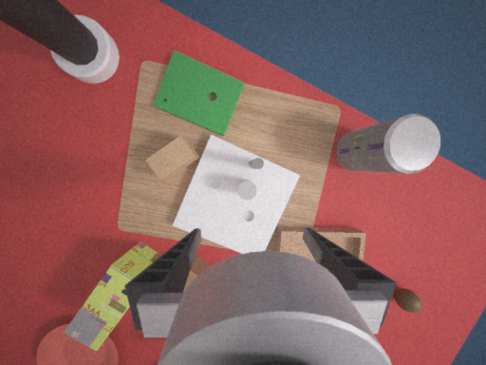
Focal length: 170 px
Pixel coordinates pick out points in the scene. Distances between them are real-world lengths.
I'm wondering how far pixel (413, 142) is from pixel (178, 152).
Around 31.2 centimeters.

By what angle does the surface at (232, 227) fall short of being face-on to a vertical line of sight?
Around 0 degrees.

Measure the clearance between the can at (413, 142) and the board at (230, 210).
Around 8.0 centimeters.

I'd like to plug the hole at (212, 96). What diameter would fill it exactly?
Around 1.4 centimeters.

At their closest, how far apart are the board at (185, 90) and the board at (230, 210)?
Around 0.7 centimeters.

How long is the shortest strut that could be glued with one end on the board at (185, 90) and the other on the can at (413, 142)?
Around 19.7 centimeters.

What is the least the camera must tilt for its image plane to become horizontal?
Around 6 degrees.

